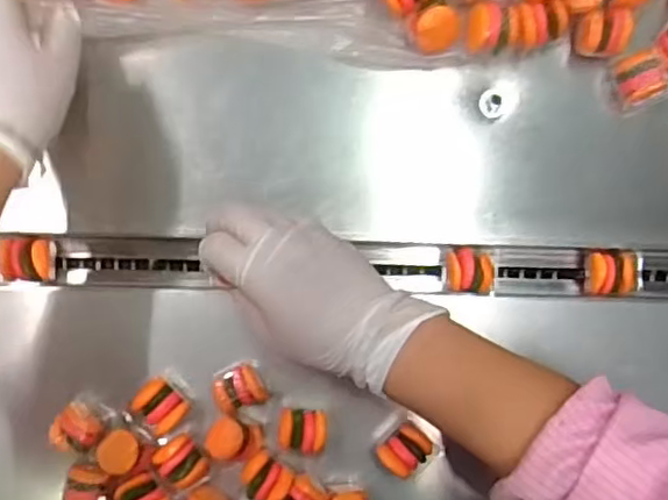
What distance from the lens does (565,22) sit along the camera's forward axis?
50.2cm

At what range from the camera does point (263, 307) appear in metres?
0.43

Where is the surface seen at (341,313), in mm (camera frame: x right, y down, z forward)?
(5, 39, 414)

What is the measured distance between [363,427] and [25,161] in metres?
0.27

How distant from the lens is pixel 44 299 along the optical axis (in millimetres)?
487

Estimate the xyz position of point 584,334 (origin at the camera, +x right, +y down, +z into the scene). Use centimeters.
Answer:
(38.9, 13.7, 110.6)

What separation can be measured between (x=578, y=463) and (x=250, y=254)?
21.7 cm

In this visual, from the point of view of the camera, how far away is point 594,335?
1.09m

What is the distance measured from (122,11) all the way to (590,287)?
0.37 m

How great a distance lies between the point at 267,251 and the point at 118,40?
0.20 metres

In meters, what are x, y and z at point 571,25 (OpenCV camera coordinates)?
(0.161, -0.147, 0.517)

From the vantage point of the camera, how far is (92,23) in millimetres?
510

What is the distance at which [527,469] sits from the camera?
1.220 feet

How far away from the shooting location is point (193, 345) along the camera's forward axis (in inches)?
19.91

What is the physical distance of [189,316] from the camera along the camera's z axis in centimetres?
50.3

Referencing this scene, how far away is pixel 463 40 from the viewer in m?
0.51
